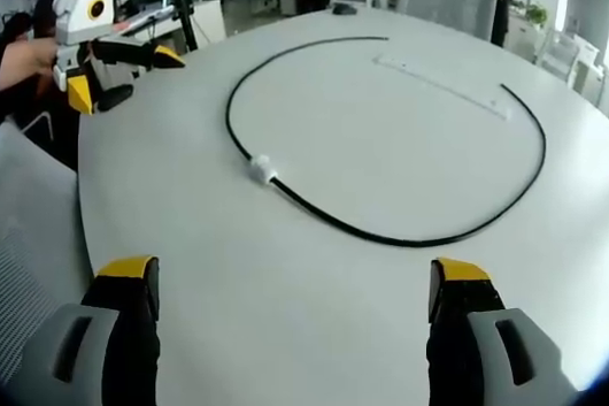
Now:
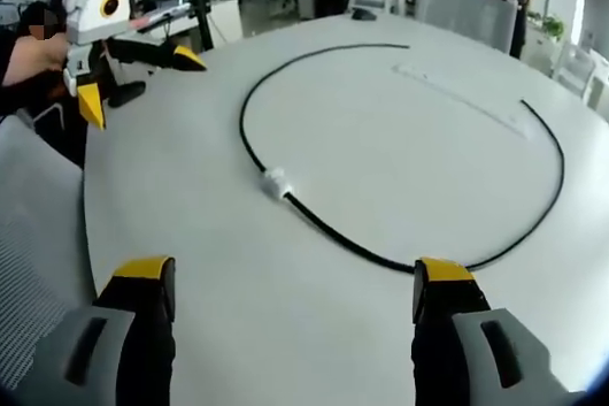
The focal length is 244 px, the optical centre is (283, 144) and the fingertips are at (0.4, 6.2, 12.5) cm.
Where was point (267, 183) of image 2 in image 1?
[254, 170]
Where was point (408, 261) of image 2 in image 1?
[396, 235]
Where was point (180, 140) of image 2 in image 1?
[169, 137]
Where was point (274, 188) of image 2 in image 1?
[260, 174]
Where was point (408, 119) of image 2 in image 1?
[388, 106]
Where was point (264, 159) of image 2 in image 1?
[251, 148]
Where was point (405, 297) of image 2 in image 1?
[405, 281]
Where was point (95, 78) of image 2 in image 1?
[84, 72]
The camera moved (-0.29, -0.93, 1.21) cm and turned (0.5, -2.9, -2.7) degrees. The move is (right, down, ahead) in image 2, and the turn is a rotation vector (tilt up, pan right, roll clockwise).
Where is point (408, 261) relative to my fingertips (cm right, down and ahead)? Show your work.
Same point in image 1: (396, 235)
Lens distortion: too large to triangulate
Depth by eye ≈ 16.5 cm
Right of the camera ≈ 10.3 cm
Down from the camera ≈ 9.7 cm
Offset = (right, down, depth) − fingertips = (10.3, 9.7, 16.5) − (0.4, 6.2, 12.5) = (9.9, 3.5, 4.0) cm
Between the fingers? no
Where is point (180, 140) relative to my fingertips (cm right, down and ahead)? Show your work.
Same point in image 1: (169, 137)
Lens distortion: small
With the camera's turn undone = (169, 137) rotated by (-0.5, 2.9, 2.7) degrees = (184, 134)
Disparity in y = 134 − 140 = -6 px, too small to triangulate
Depth by eye ≈ 32.3 cm
Right of the camera ≈ -14.6 cm
Down from the camera ≈ -0.5 cm
Offset = (right, down, depth) − fingertips = (-14.6, -0.5, 32.3) − (0.4, 6.2, 12.5) = (-15.0, -6.7, 19.8) cm
Between the fingers? no
